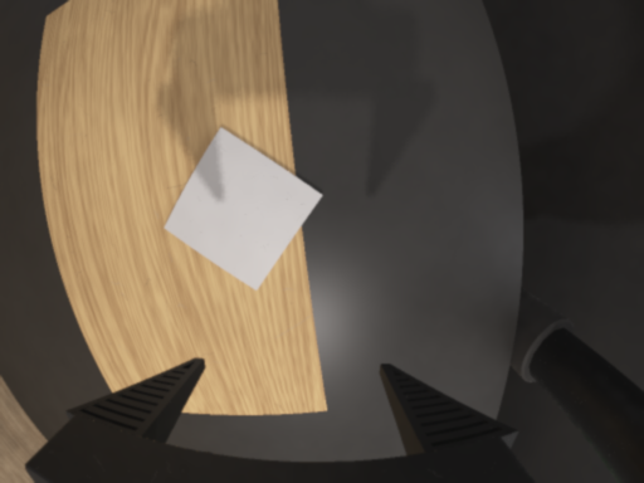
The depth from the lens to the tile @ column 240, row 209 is 20 centimeters.
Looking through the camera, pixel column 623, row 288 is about 27 centimeters away.
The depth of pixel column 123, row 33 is 16 centimeters.
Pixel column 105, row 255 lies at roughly 21 centimeters from the camera.
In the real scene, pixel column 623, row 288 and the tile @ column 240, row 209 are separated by 55 centimeters, point to point.
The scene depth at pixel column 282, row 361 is 25 centimeters.
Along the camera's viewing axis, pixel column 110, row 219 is 20 centimeters out.
